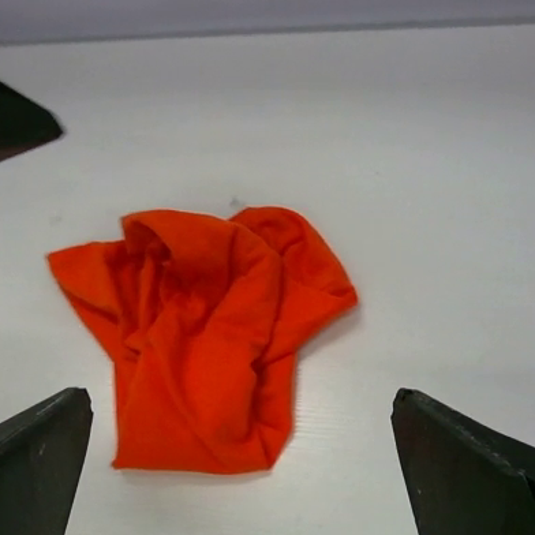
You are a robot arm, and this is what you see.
the orange cloth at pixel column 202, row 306 side relative to gripper (left/right): left
jaw tips to the orange cloth forward along the gripper's axis: 225 millimetres
